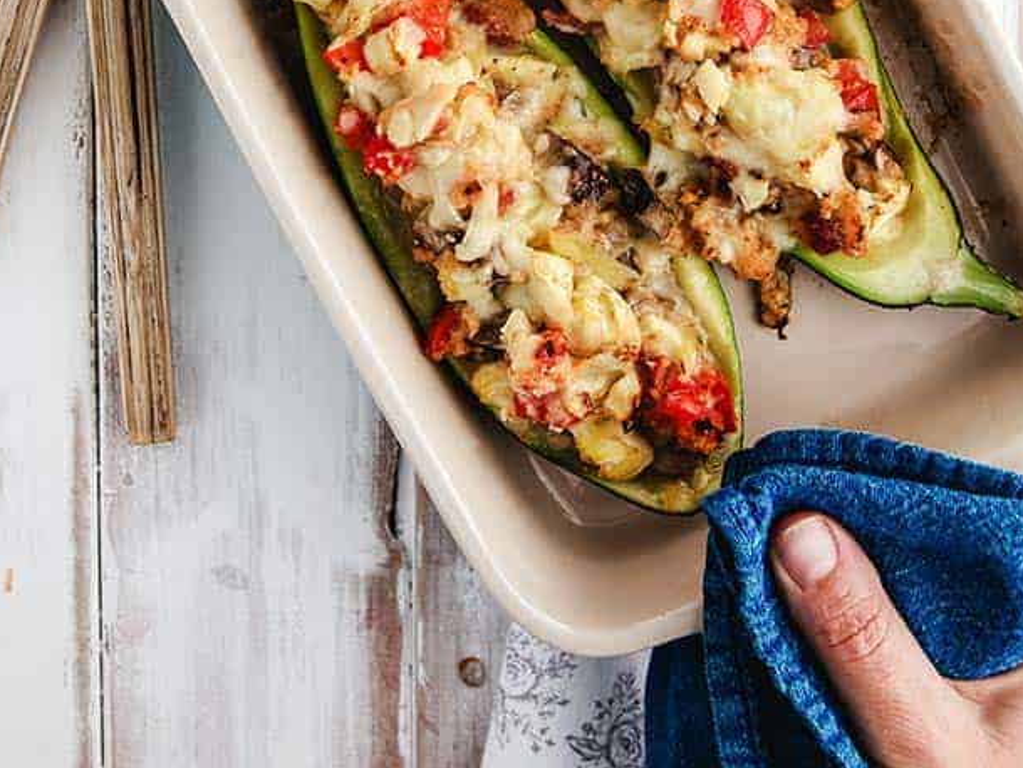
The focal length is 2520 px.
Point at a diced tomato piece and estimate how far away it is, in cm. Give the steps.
Location: (686, 403)
Edges: (639, 368), (733, 430)
Size in pixels = √((733 − 639)² + (430 − 368)²) = 113 px
True size ≈ 2.6 cm
Distance = focal length × true size ÷ size in pixels = 2520 × 2.6 ÷ 113 = 58.0 cm
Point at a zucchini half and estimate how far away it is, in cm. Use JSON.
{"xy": [381, 215], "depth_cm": 59.4}
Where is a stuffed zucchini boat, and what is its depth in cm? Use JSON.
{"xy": [495, 163], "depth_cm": 57.2}
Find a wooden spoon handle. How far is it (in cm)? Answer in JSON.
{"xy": [119, 47], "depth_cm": 61.1}
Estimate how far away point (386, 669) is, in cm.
64.9
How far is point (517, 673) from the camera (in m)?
0.628
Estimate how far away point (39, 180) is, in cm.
63.7
